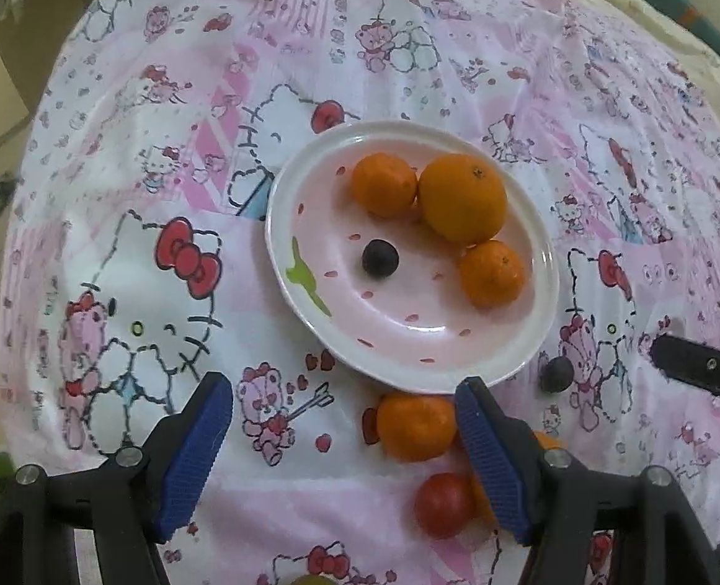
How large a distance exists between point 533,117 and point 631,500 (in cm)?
37.4

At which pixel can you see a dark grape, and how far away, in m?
(381, 258), 0.233 m

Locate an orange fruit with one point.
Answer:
(548, 440)

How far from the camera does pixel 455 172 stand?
0.227m

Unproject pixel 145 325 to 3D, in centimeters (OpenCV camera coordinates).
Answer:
(-11.2, 1.8, 17.8)

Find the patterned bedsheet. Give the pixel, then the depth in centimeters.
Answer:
(278, 8), 29.8 centimeters

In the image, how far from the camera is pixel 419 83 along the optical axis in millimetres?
302

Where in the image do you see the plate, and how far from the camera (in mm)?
[539,331], 225 mm

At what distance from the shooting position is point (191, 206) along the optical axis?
20.6 centimetres

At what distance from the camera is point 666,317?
279 millimetres

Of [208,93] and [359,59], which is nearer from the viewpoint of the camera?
[208,93]

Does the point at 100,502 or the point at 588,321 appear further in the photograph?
the point at 588,321

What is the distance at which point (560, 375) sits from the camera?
0.226 meters

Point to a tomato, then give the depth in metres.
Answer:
(444, 506), 0.178 metres

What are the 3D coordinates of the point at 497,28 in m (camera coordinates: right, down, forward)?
(0.177, -0.327, 0.374)

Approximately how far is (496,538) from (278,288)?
0.661 feet

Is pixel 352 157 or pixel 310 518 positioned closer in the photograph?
pixel 310 518

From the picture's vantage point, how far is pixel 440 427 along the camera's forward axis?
183 millimetres

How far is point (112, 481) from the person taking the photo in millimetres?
61

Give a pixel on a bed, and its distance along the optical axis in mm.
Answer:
(278, 40), 290 mm

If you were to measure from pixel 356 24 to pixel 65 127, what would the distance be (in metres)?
0.302

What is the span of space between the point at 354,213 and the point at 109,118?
20.8 cm

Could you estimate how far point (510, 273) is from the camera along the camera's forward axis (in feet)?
0.744
